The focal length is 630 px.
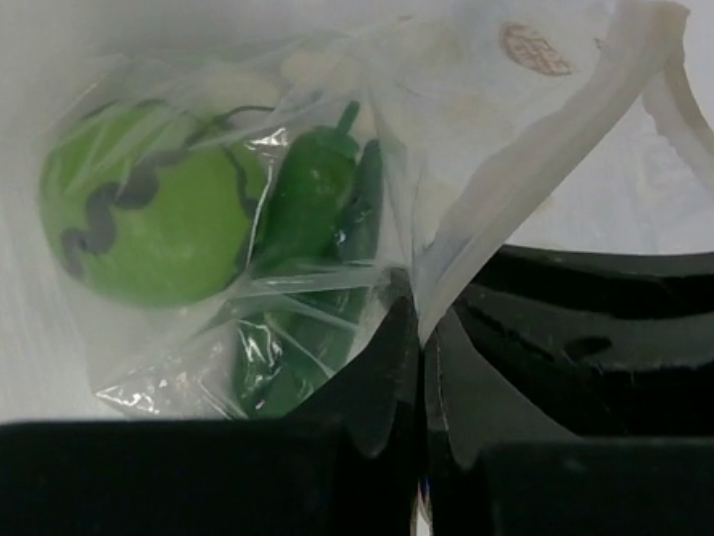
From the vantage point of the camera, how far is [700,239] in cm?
41.7

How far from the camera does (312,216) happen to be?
0.914ft

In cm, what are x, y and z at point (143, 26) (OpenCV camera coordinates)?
(-9.4, -10.6, 28.0)

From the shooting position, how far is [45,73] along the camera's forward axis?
272 millimetres

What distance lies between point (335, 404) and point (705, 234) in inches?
16.32

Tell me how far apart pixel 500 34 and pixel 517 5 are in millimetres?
18

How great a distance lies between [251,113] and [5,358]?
15.1 centimetres

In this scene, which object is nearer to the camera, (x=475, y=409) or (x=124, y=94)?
(x=475, y=409)

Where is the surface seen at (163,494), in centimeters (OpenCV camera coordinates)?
(-1.0, 1.2, 3.4)

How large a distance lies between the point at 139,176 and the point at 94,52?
0.213 feet

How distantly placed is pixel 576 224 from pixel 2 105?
310 millimetres

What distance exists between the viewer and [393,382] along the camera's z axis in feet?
0.306

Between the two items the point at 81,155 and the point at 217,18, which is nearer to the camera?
the point at 81,155

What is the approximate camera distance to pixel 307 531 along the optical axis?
1.41 inches

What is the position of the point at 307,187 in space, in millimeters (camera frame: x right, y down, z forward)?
(-21, -35, 278)

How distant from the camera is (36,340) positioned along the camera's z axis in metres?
0.291

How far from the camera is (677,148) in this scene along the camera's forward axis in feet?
1.310

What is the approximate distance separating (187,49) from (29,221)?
10.1cm

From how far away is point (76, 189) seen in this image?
25.2cm

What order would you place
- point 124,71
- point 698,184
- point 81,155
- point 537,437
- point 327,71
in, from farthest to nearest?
point 698,184
point 327,71
point 124,71
point 81,155
point 537,437

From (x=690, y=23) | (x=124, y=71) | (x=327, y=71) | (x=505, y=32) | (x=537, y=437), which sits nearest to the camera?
(x=537, y=437)

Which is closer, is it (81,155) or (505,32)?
(81,155)

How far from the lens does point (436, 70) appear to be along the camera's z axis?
32.7 cm
